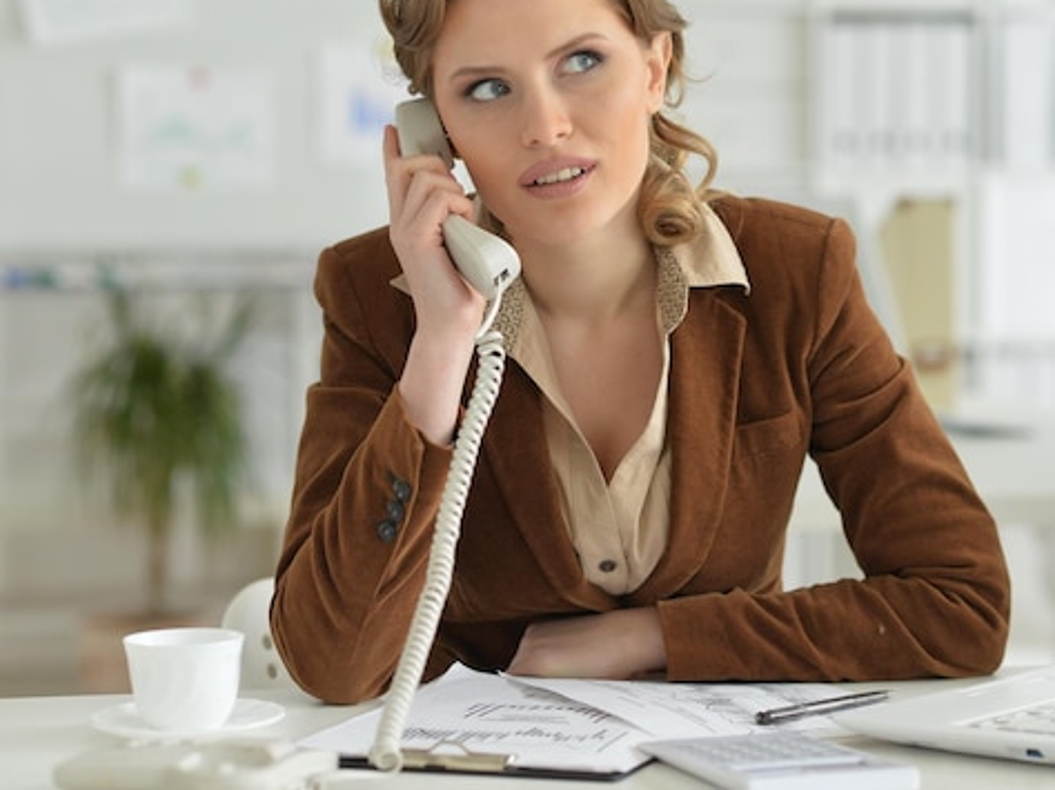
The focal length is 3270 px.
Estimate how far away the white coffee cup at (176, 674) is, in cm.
237.9
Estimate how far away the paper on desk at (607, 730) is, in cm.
241.9
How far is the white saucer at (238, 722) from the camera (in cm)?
242.2
